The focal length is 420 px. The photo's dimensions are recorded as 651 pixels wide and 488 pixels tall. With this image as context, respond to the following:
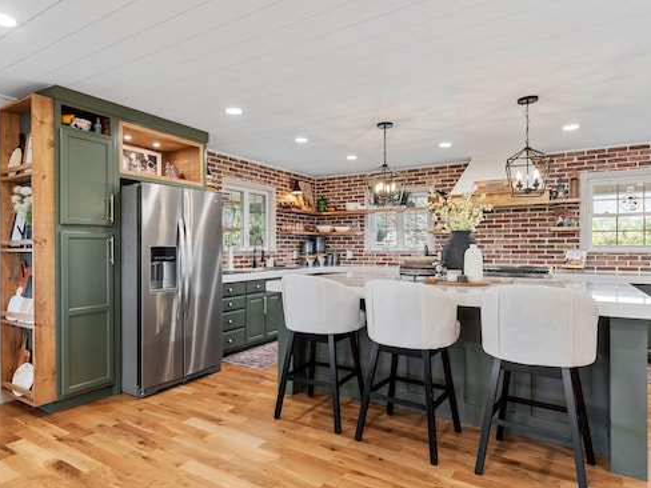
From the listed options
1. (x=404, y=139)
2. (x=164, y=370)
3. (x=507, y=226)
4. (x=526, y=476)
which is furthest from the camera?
(x=507, y=226)

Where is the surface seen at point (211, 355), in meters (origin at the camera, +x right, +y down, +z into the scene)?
(-1.09, 1.06, 4.00)

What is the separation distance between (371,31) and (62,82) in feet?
7.39

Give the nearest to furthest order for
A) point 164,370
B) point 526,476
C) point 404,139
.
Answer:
point 526,476 → point 164,370 → point 404,139

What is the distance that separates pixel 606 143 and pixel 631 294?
2965 millimetres

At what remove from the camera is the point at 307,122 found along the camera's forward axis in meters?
3.96

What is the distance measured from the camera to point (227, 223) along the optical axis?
547 cm

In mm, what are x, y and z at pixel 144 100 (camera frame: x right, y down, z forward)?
(-1474, -1167, 3402)

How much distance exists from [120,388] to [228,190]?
9.32 ft

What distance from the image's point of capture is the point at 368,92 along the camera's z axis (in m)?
3.22

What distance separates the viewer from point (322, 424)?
2905 millimetres

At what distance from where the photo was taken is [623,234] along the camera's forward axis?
502 centimetres

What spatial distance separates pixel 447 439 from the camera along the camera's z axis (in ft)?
8.79

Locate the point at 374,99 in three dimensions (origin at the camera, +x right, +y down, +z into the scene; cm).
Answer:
(38, -115, 336)

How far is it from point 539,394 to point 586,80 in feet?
7.06

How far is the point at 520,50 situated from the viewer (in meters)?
2.53

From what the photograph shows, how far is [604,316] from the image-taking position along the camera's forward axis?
2.32 metres

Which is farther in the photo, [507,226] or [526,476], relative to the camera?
[507,226]

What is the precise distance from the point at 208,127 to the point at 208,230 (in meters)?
1.04

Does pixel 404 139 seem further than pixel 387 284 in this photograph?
Yes

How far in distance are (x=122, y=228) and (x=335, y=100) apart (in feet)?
6.79

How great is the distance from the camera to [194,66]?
274 centimetres

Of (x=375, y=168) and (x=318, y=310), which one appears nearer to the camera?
(x=318, y=310)
